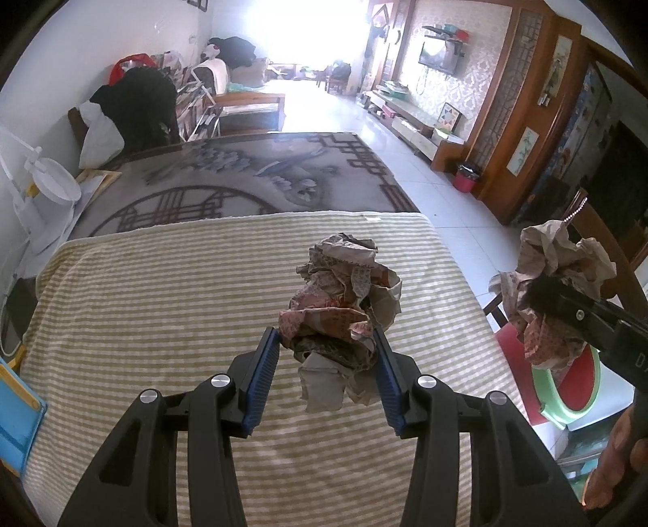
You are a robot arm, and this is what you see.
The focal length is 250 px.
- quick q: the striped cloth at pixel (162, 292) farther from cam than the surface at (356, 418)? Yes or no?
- yes
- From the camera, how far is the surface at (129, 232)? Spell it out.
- three hundred twelve millimetres
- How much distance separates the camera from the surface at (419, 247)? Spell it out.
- three hundred seventy-two millimetres
